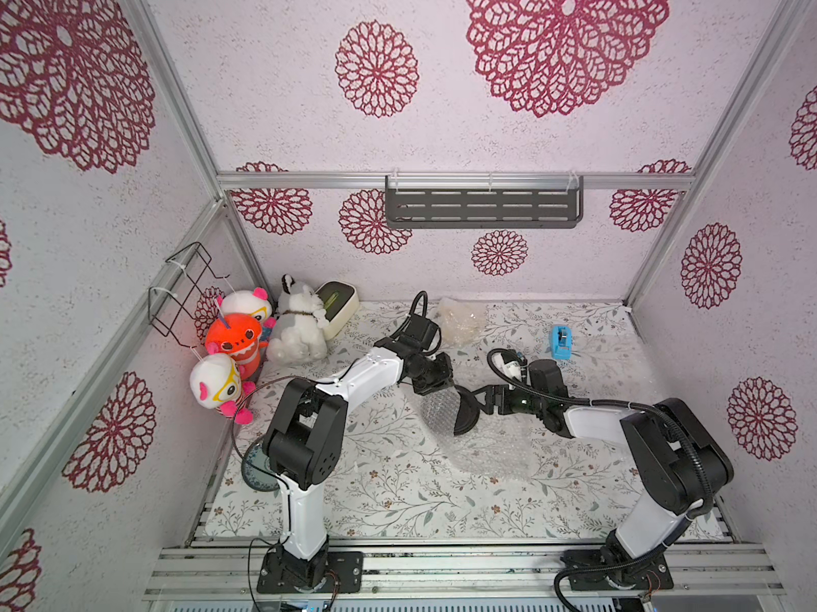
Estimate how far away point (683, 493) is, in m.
0.47
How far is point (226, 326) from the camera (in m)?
0.88
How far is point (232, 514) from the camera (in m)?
0.83
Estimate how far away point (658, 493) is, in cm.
51.1
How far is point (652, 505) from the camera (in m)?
0.56
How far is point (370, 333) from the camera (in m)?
1.17
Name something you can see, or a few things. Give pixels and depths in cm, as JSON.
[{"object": "white plush with yellow glasses", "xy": [216, 379], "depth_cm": 81.9}, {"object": "grey white husky plush", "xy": [298, 336], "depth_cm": 100.3}, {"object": "white pink plush toy top", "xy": [256, 302], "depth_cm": 96.0}, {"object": "blue tape dispenser", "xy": [562, 337], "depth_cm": 110.5}, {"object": "orange red plush toy", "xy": [236, 336], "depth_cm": 90.7}]
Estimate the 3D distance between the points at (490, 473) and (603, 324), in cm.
61.6
